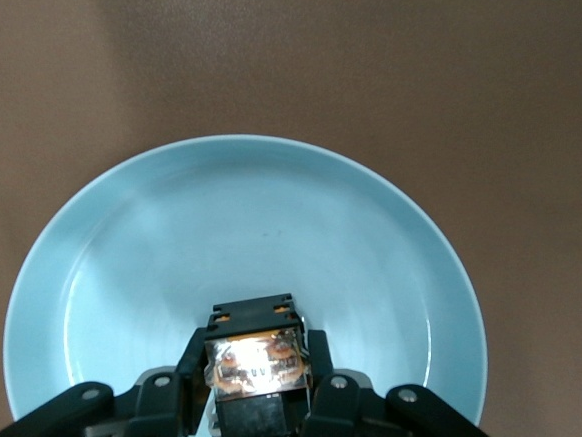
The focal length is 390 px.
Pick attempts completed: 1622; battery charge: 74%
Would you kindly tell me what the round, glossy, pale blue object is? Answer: It is a plate.
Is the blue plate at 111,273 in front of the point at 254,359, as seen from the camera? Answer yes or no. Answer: no
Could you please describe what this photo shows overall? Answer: A round, light blue plate rests on a plain brown surface, seen from above. A black gripper with metal screws reaches in from the bottom edge, with a shiny, reflective part at its centre.
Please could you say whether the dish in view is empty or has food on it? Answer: It is empty, with no food on it.
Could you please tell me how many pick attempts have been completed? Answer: 1622 pick attempts have been completed.
